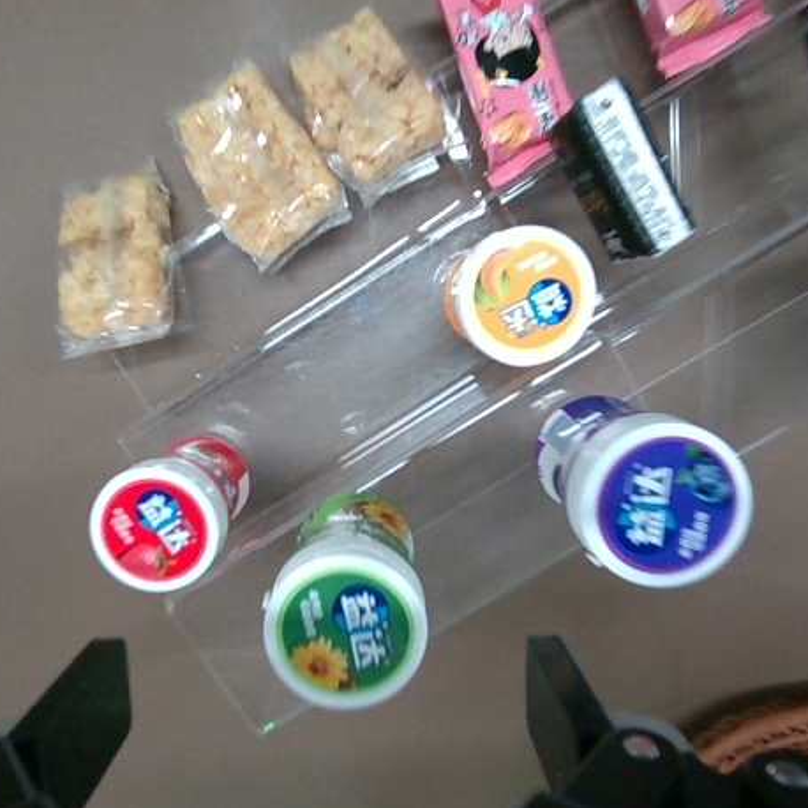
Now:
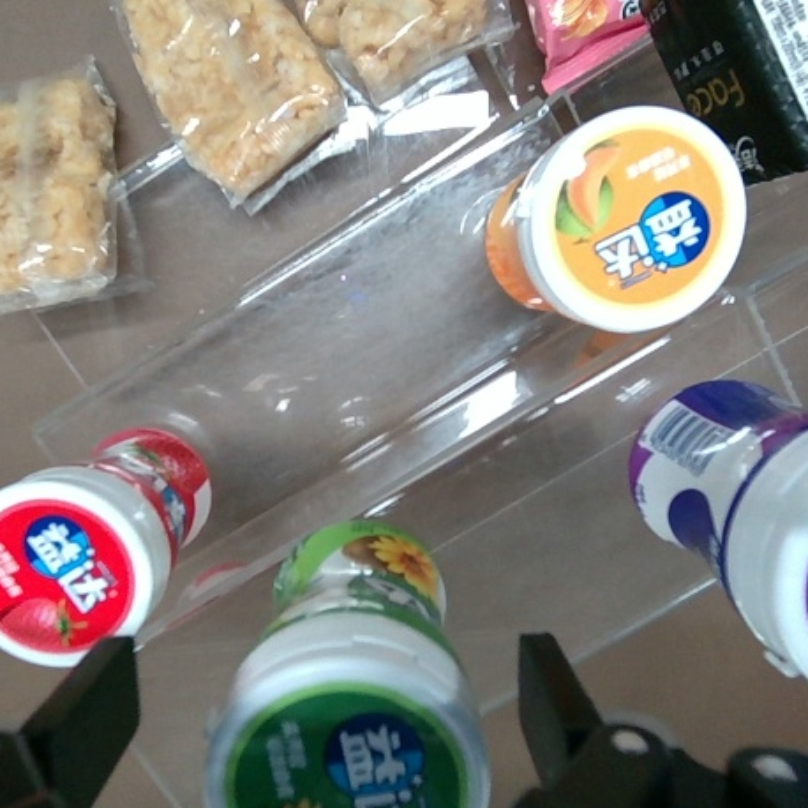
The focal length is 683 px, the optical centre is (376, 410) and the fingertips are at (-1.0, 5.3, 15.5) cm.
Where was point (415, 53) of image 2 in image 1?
[393, 160]
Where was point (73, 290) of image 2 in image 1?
[143, 334]
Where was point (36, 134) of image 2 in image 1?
[114, 219]
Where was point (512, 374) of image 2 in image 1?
[468, 393]
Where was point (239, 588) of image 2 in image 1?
[270, 543]
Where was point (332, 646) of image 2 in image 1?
[336, 550]
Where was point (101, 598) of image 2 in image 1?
[185, 544]
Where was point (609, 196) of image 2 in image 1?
[507, 282]
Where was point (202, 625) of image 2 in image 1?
[247, 568]
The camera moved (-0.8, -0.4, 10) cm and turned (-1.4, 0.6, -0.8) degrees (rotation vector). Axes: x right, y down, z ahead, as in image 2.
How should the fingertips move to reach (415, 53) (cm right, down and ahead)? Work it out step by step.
Match in image 1: (393, 160)
Lens distortion: small
Corrected for the turn = (393, 160) rotated by (1.4, -0.6, 0.8) degrees = (390, 141)
Shift in y = 141 - 53 = 88 px
Pixels from centre = 141 - 410 = -269 px
Depth = (focal length · move down - pixels from centre · move ahead) / shift = (683 · (-0.4) - (-269) · 10) / 88 = (-273.2 - (-2690)) / 88 = 2416.8 / 88 = 27.5 cm
Right of the camera = (x - centre x) · depth / focal length = (415 - 376) · 27.5 / 683 = 1.6 cm
Down from the camera = (y - centre y) · depth / focal length = (53 - 410) · 27.5 / 683 = -14.4 cm
Offset = (right, down, depth) - fingertips = (1.6, -14.4, 27.5) - (-1.0, 5.3, 15.5) = (2.6, -19.7, 12.0) cm
Between the fingers? no
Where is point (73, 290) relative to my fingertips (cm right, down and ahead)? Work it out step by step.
Match in image 1: (143, 334)
Lens distortion: small
Corrected for the turn = (143, 334) rotated by (1.4, -0.6, 0.8) degrees = (135, 313)
Shift in x = 135 - 73 = 62 px
Pixels from centre = 135 - 376 = -241 px
Depth = (focal length · move right - pixels from centre · move ahead) / shift = (683 · (-0.8) - (-241) · 10) / 62 = (-546.4 - (-2410)) / 62 = 1863.6 / 62 = 30.1 cm
Right of the camera = (x - centre x) · depth / focal length = (73 - 376) · 30.1 / 683 = -13.4 cm
Down from the camera = (y - centre y) · depth / focal length = (290 - 410) · 30.1 / 683 = -5.3 cm
Offset = (right, down, depth) - fingertips = (-13.4, -5.3, 30.1) - (-1.0, 5.3, 15.5) = (-12.4, -10.6, 14.6) cm
Between the fingers? no
